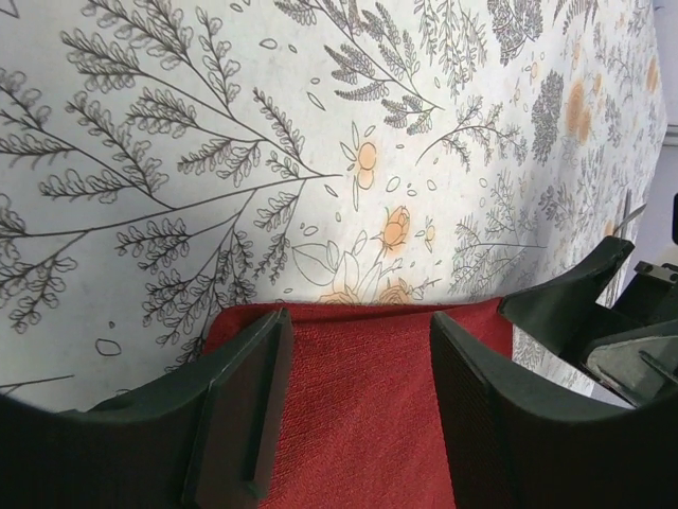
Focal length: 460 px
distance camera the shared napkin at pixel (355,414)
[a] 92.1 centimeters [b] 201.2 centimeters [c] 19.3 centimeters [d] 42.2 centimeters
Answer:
c
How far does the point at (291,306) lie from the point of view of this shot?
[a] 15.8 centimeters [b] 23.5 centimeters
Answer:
a
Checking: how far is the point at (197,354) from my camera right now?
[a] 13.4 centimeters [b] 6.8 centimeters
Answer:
a
